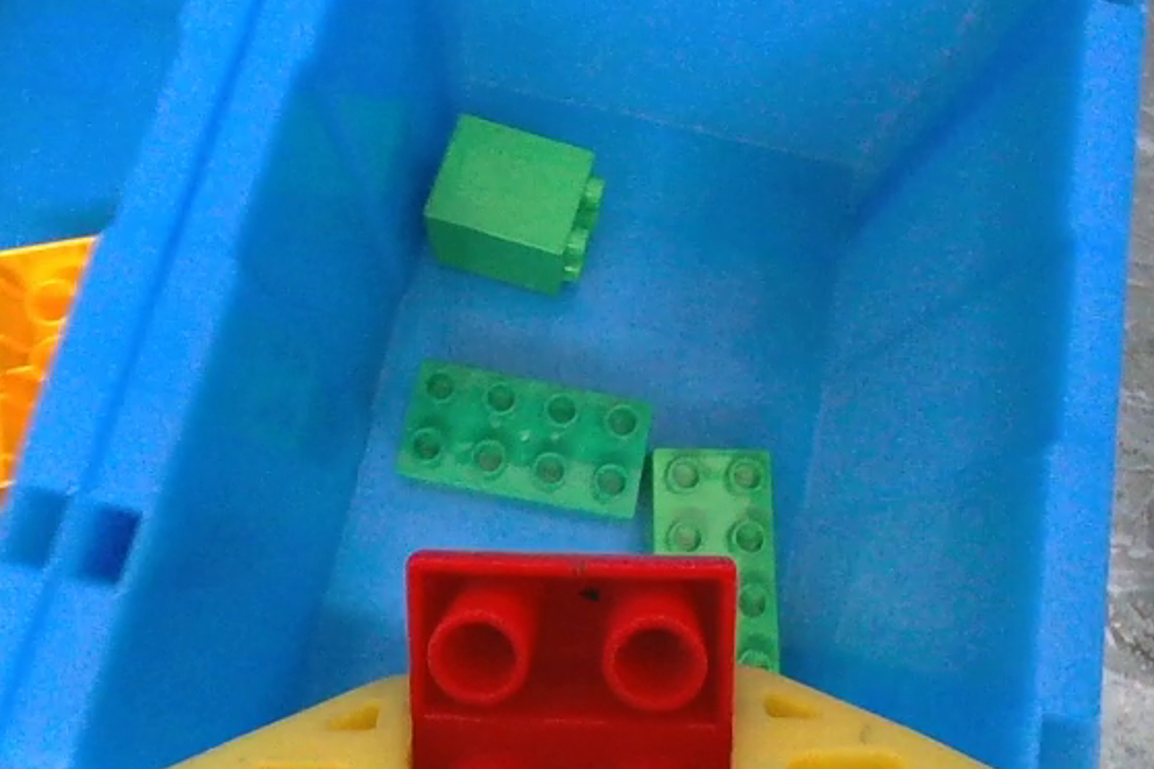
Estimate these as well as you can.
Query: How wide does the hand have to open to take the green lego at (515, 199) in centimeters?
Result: 4.5cm.
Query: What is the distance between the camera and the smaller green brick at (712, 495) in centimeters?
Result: 21.1cm.
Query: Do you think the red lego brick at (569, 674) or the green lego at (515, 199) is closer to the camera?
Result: The red lego brick.
